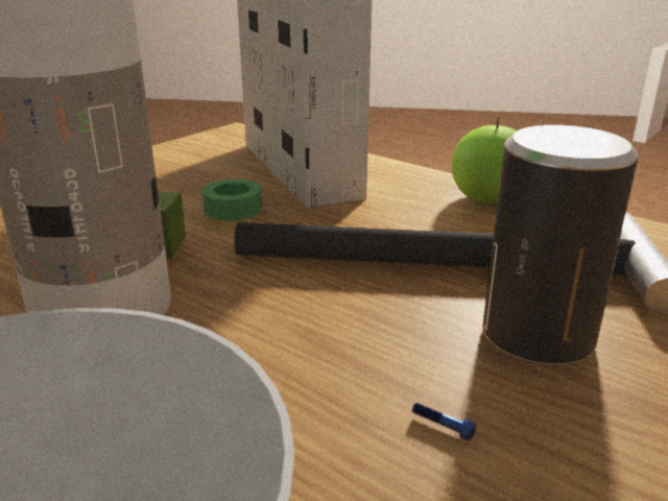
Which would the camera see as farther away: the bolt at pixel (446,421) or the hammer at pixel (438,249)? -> the hammer
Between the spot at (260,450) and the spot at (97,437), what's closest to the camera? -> the spot at (260,450)
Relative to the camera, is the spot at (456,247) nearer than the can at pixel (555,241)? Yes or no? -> no
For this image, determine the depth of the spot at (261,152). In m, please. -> approximately 0.678 m
